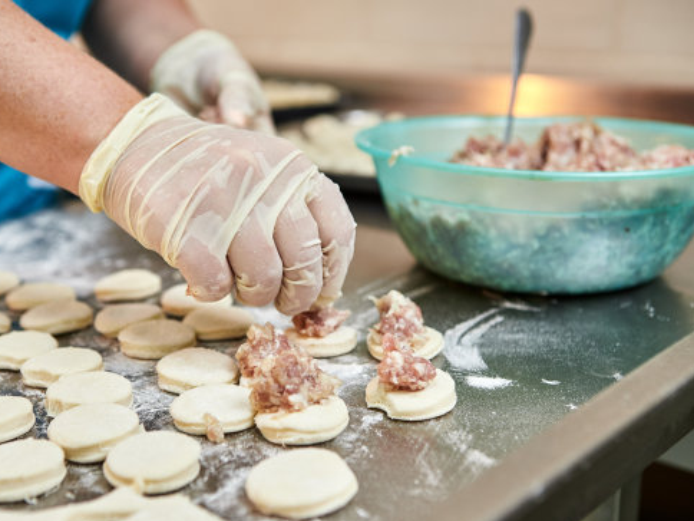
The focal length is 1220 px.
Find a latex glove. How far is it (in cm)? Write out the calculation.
Location: (224, 205)
Edges: (101, 145), (347, 269)
Apparent size = sqrt((347 - 101)^2 + (269 - 145)^2) = 275 px
Physical size: about 13.5 cm
Depth = focal length * physical size / apparent size = 1220 * 13.5 / 275 = 59.9 cm
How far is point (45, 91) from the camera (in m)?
0.608
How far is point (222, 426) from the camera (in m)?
0.554
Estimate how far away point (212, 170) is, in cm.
58.3
